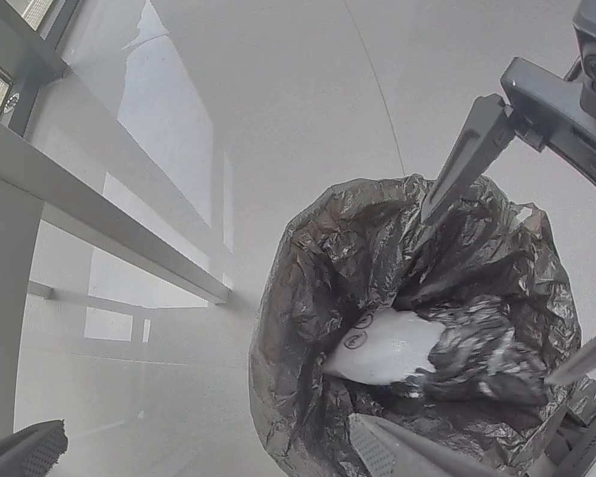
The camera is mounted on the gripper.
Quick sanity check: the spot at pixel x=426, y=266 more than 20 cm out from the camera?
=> Yep.
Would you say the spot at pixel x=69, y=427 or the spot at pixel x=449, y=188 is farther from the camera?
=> spot at pixel x=69, y=427
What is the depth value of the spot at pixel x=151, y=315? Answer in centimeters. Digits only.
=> 45.3
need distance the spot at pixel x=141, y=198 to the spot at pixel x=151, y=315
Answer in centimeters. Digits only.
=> 22.4
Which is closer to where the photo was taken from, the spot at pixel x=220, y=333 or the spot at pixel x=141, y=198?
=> spot at pixel x=220, y=333
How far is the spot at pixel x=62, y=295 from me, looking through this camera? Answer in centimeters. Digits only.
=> 47.0
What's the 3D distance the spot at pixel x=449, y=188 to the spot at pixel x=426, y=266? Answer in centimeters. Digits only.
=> 10.8
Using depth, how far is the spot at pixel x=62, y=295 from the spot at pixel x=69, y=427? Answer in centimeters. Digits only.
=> 25.6
